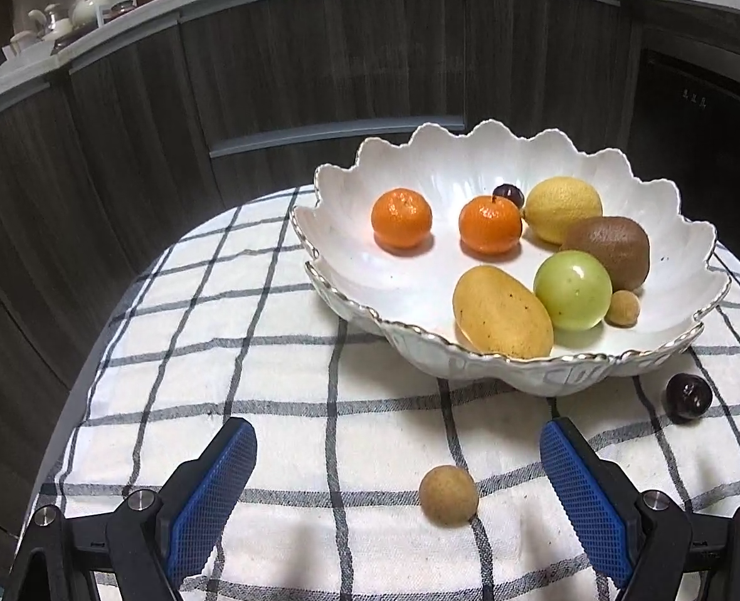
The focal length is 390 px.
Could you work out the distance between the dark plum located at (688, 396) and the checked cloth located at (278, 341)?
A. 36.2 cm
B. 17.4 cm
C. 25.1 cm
C.
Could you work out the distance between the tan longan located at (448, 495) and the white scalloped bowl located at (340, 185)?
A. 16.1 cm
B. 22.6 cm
B.
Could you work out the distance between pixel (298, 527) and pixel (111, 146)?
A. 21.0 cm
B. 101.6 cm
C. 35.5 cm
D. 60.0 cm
B.
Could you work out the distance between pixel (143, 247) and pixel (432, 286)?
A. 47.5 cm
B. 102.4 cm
B.
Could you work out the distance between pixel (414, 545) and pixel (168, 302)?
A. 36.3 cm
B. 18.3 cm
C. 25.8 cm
C.
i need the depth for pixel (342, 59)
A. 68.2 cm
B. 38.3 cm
A.
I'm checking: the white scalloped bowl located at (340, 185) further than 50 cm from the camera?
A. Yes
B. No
B.
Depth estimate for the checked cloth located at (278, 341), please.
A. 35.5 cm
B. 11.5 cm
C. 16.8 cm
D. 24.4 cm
D.
